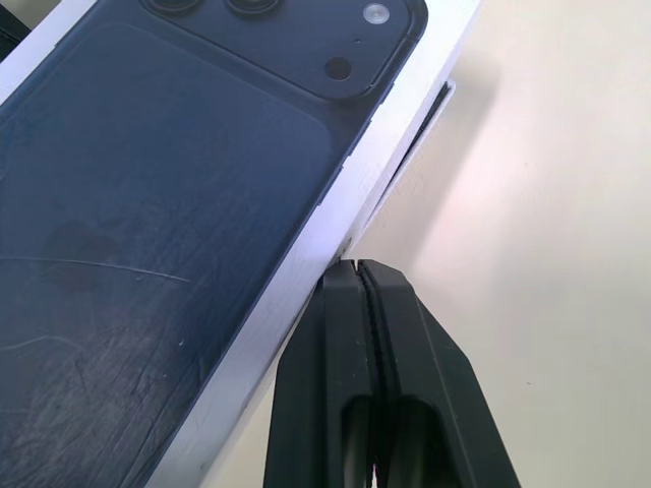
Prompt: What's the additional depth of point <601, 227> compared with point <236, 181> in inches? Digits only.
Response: 1.5

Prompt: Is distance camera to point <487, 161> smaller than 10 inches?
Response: Yes.

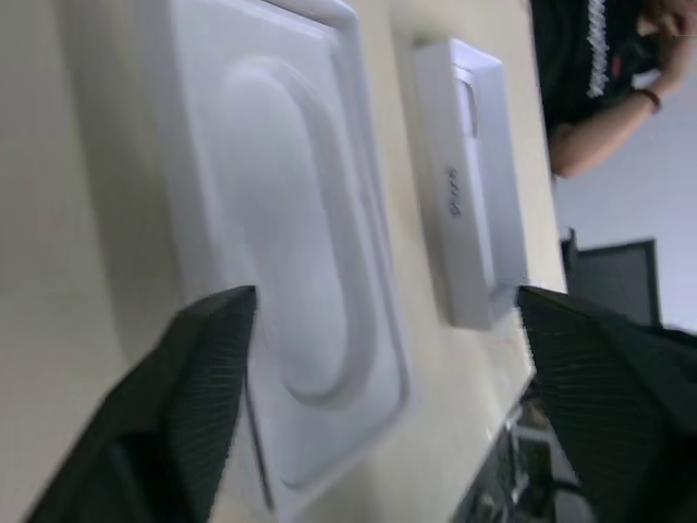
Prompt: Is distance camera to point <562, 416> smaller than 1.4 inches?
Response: No.

